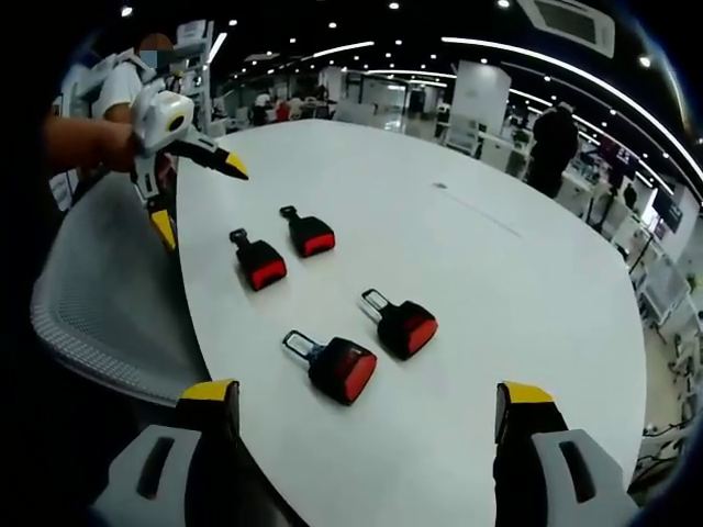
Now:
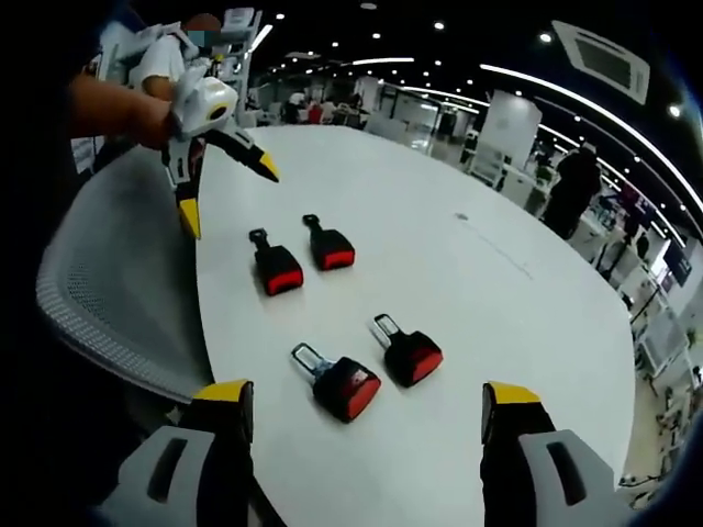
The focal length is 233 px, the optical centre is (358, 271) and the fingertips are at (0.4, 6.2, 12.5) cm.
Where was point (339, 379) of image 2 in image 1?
[333, 361]
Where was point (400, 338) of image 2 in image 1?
[390, 311]
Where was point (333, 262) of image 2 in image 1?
[314, 248]
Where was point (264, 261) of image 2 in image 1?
[246, 258]
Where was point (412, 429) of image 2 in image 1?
[415, 402]
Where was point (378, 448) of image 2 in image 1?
[382, 426]
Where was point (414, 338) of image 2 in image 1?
[405, 309]
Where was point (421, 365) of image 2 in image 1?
[415, 335]
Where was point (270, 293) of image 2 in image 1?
[256, 288]
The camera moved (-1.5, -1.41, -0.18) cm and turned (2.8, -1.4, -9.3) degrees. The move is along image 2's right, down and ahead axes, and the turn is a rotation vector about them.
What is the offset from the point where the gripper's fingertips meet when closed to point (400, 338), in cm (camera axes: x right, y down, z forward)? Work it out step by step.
Match in image 1: (390, 311)
Lens distortion: too large to triangulate
Depth ≈ 24.5 cm
Right of the camera ≈ 4.5 cm
Down from the camera ≈ 7.3 cm
From the fingertips = (right, down, depth) - fingertips = (4.5, 7.3, 24.5) - (0.4, 6.2, 12.5) = (4.1, 1.1, 12.0) cm
If I closed now, would that point be between the fingertips? no
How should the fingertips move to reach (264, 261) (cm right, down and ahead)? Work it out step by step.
Match in image 1: (246, 258)
Lens distortion: too large to triangulate
Depth ≈ 28.0 cm
Right of the camera ≈ -12.1 cm
Down from the camera ≈ -1.3 cm
From the fingertips = (right, down, depth) - fingertips = (-12.1, -1.3, 28.0) - (0.4, 6.2, 12.5) = (-12.5, -7.5, 15.5) cm
If I closed now, would that point be between the fingertips? no
